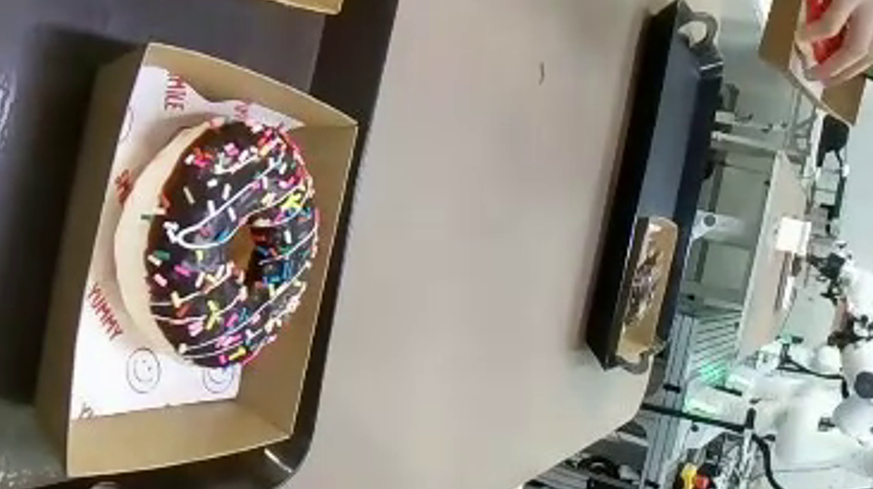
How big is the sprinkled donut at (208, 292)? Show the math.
Real size ≈ 8.9 cm
Edge pixels: (186, 362), (245, 123)
Size in pixels = √((245 - 186)² + (362 - 123)²) = 246 px
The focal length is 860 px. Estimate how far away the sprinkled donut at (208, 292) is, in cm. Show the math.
Distance from the camera = focal length · real size / size in pixels = 860 · 8.9 / 246 = 31.1 cm
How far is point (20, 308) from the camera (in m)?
0.259
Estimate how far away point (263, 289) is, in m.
0.318
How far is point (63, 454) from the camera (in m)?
0.252
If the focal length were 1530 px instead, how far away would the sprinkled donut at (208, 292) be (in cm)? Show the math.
Distance from the camera = focal length · real size / size in pixels = 1530 · 8.9 / 246 = 55.4 cm
